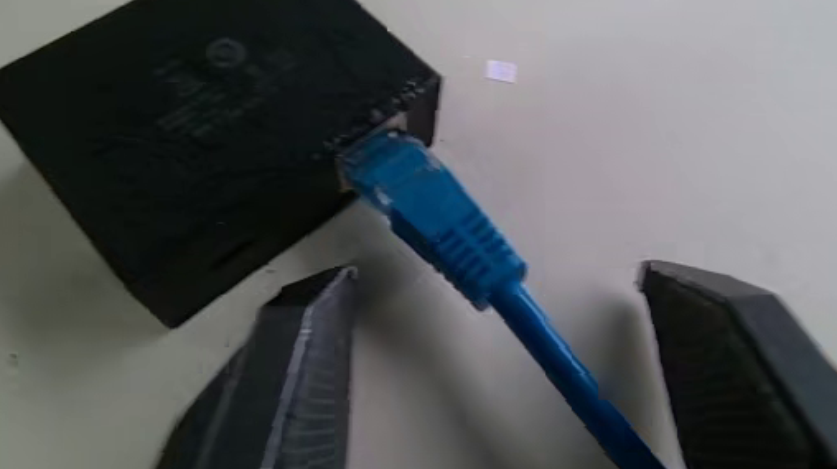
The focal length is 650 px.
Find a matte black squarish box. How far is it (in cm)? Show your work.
Pixel: (185, 120)
Endpoints: (71, 212), (354, 0)
Size in the image = √((354 - 71)² + (212 - 0)²) = 354 px
Physical size ≈ 5.8 cm
Depth = focal length · physical size / size in the image = 650 · 5.8 / 354 = 10.6 cm
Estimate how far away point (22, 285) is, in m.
0.107
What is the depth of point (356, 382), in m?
0.104
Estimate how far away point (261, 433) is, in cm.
6.3
